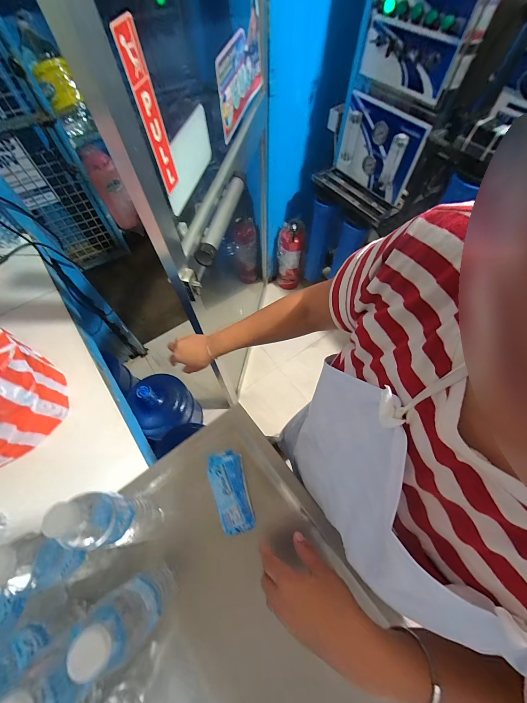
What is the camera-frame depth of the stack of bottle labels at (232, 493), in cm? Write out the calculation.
Edge pixels: (221, 452), (239, 534)
True span across the view ≈ 14.6 cm
Span in pixels = √((239 - 221)² + (534 - 452)²) = 84 px
Focal length ≈ 270 px
Depth = focal length × true span / span in pixels = 270 × 14.6 / 84 = 46.9 cm
